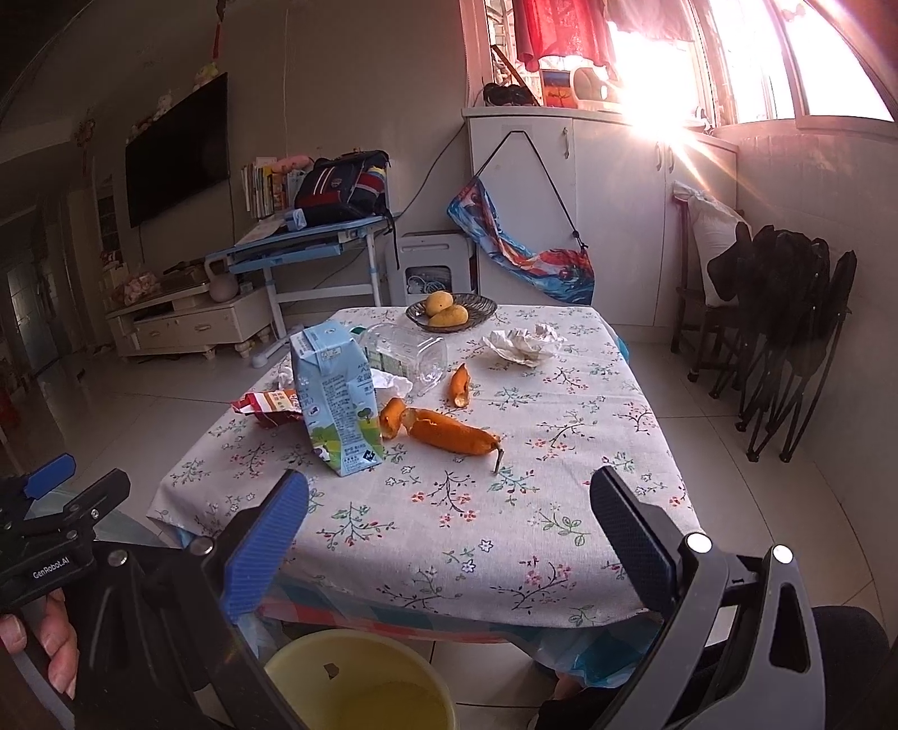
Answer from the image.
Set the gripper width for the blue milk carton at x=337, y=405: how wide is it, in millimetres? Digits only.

59

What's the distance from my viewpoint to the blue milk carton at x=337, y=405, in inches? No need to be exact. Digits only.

10

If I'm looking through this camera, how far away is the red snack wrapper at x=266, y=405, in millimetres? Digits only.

286

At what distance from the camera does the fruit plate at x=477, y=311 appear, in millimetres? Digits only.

562

